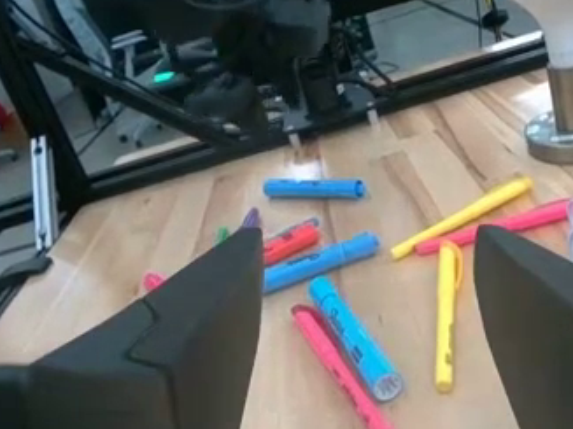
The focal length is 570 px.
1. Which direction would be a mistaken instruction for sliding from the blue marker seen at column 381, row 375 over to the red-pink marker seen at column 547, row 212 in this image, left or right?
Left.
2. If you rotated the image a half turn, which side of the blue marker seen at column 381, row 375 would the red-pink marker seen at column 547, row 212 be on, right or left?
Left.
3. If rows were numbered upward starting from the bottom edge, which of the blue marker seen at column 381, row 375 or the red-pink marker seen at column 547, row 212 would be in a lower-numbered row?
The blue marker.
